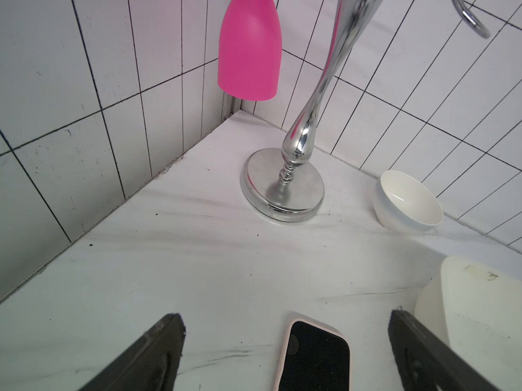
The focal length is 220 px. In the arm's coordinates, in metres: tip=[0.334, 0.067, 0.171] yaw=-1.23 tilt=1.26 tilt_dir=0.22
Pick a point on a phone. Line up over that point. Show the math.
Phone: pixel (313, 365)
Spot straight below the gripper: (221, 373)
Gap right in the picture ≈ 0.091 m
Gap up in the picture ≈ 0.008 m
Picture right, in the arm's axes = (cos(yaw), sin(yaw)) = (cos(-1.23), sin(-1.23)) = (0.334, -0.942)
Picture up, in the arm's axes = (-sin(yaw), cos(yaw)) = (0.942, 0.334)
Move = gap right · picture right + gap up · picture up = 0.091 · (0.334, -0.942) + 0.008 · (0.942, 0.334) = (0.038, -0.083) m
Target = tip + move = (0.334, 0.067) + (0.038, -0.083) = (0.372, -0.016) m
Length of the move = √(0.038² + (-0.083)²) = 0.091 m
Lined up before moving (within 0.02 m)? 0.091 ≥ 0.02, so no
